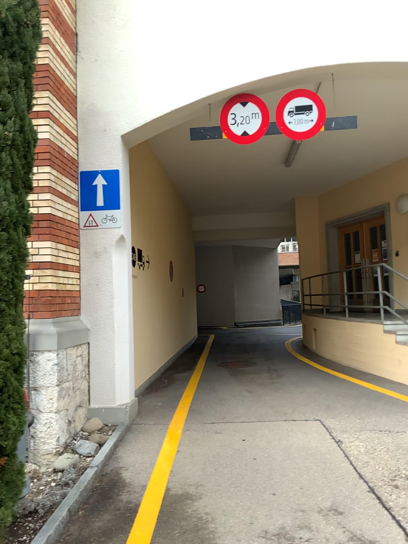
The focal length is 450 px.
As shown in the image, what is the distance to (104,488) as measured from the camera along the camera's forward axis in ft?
11.7

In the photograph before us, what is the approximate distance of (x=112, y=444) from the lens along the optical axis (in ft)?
14.5

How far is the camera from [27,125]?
2762mm

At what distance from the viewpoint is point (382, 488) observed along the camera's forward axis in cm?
338

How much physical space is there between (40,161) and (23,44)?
1.88 meters

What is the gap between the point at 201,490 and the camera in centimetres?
346

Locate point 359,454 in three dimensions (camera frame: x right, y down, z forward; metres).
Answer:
(1.38, 1.67, 4.00)

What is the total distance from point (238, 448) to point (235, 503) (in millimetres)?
986

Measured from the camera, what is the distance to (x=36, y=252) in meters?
4.48

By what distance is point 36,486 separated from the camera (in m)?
3.48

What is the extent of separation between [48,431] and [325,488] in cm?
257

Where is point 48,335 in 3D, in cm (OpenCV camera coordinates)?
(-149, 67, 436)

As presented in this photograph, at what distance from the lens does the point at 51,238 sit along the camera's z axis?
4.59m

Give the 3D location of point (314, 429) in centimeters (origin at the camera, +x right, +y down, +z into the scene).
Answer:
(115, 168, 464)

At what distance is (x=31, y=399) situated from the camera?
13.9 ft
